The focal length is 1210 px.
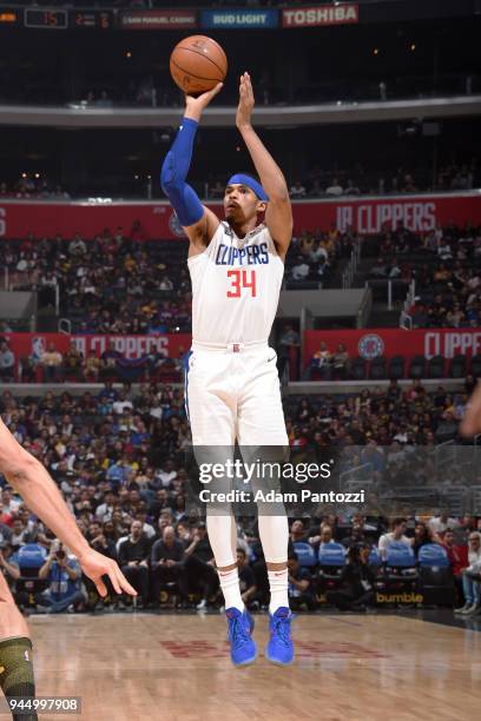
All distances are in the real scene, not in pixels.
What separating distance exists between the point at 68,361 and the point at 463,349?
9555 mm

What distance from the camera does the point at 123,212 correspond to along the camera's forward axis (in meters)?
37.0

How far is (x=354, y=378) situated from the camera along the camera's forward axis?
28.6 meters

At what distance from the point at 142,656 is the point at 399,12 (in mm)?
29393

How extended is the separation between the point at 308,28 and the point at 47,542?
26354 mm

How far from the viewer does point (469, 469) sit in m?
20.0

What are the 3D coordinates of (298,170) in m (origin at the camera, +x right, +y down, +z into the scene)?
(1.91, -6.22, 39.53)

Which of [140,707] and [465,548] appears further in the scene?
[465,548]

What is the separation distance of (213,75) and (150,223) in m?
29.8

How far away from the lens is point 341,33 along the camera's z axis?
4006 centimetres

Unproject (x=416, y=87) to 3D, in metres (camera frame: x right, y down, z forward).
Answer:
(5.44, -8.42, 37.34)

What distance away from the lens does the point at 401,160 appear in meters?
39.8

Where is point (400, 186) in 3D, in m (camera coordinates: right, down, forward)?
(4.93, -5.37, 37.38)

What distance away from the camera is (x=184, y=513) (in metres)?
19.3

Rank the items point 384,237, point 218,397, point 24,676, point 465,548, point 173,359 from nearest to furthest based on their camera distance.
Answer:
point 24,676, point 218,397, point 465,548, point 173,359, point 384,237

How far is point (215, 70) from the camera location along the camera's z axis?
743cm

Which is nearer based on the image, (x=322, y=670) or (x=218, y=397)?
(x=218, y=397)

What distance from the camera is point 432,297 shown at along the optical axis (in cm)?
3178

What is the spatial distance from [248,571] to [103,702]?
31.3ft

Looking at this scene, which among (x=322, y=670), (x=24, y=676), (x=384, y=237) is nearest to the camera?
(x=24, y=676)

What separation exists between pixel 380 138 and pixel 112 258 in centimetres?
1060

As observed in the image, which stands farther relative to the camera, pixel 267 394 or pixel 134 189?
pixel 134 189

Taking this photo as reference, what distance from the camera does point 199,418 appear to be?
24.4 ft
